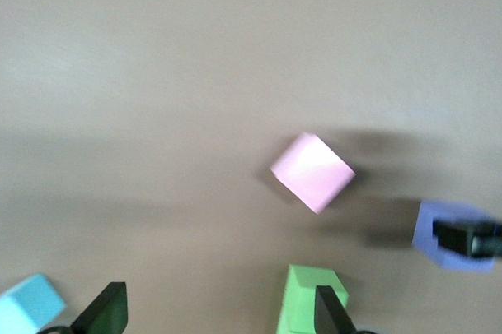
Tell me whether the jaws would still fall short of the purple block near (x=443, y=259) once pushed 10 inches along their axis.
No.
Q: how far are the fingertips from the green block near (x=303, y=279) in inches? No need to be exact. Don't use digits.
Ten inches.
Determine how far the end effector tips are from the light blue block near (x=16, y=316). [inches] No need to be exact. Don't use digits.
Fourteen inches.
